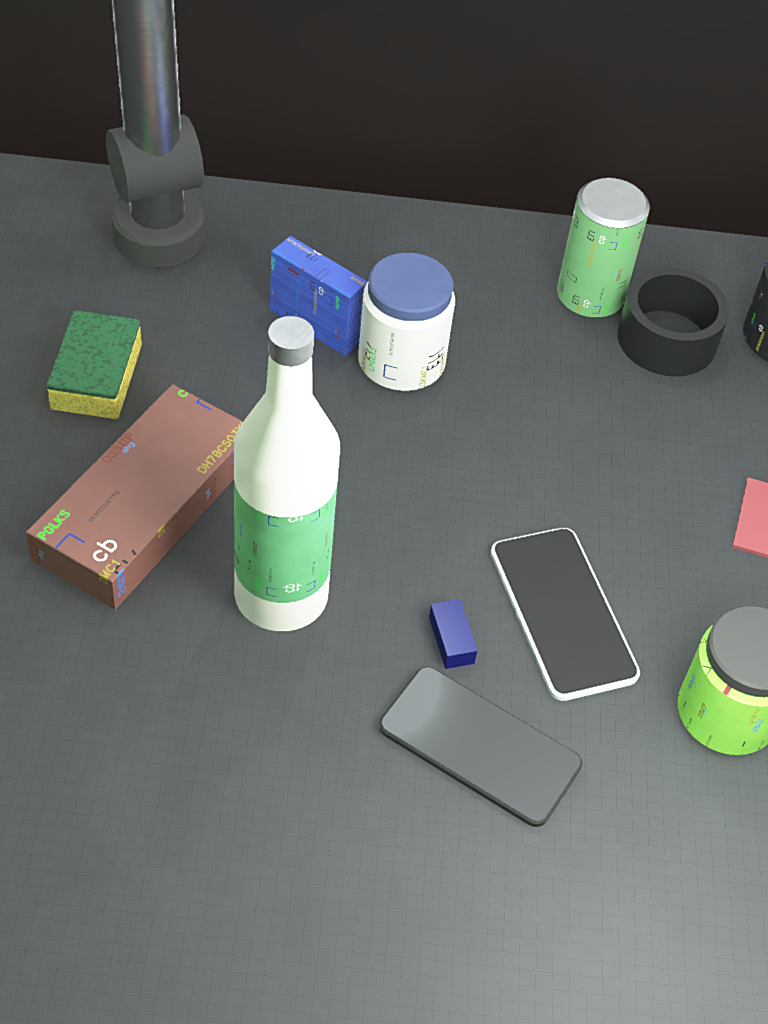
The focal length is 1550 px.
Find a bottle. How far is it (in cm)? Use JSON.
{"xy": [285, 490], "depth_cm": 109.8}
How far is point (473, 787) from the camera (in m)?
1.161
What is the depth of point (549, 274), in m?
1.516
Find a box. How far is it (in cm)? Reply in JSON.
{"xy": [317, 294], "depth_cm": 139.6}
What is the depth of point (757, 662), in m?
1.137
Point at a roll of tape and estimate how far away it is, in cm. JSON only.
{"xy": [679, 300], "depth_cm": 148.2}
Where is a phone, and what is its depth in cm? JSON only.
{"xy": [564, 614], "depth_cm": 126.1}
